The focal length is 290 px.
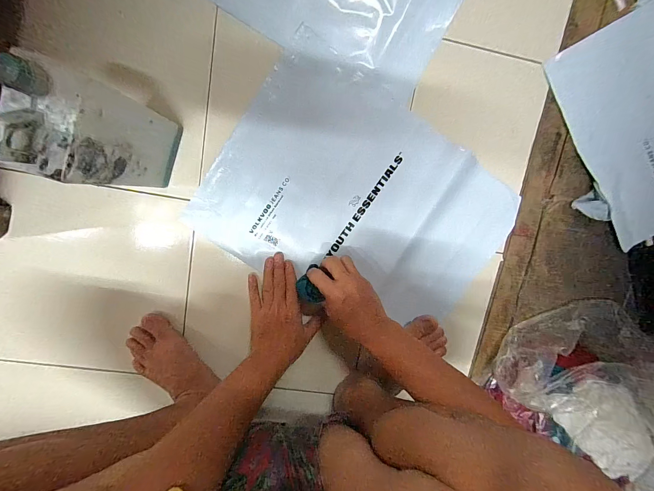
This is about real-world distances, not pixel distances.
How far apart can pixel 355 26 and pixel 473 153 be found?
0.264 metres

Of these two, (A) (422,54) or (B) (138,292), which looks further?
(B) (138,292)

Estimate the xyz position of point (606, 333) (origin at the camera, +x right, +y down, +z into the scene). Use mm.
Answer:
(479, 151, 492)

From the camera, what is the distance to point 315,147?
1.473ft

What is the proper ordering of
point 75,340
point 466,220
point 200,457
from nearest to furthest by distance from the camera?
point 200,457 → point 466,220 → point 75,340

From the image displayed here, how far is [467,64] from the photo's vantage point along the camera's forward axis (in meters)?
0.449

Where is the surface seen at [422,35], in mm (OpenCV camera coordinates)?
(144, -316, 433)

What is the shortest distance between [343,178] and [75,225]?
512mm

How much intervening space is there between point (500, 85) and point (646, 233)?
0.366m

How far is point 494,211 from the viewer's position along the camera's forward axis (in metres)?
0.486

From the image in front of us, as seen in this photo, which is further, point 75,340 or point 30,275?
point 75,340

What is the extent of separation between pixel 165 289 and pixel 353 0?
70.4 centimetres

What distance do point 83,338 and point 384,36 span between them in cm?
80.3

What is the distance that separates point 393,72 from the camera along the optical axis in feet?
1.438

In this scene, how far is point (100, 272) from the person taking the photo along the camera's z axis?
607mm

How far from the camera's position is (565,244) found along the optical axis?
0.496 m

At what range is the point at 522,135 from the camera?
1.548 feet

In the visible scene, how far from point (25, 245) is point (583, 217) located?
93.8 cm

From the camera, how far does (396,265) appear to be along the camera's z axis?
478 millimetres

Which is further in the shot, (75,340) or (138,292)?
(138,292)

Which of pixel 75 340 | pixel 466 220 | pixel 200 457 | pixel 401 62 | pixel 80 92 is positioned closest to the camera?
pixel 80 92

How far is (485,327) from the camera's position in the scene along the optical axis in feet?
1.705

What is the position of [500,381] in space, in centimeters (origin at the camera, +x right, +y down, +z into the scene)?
(30.3, 23.8, 50.3)
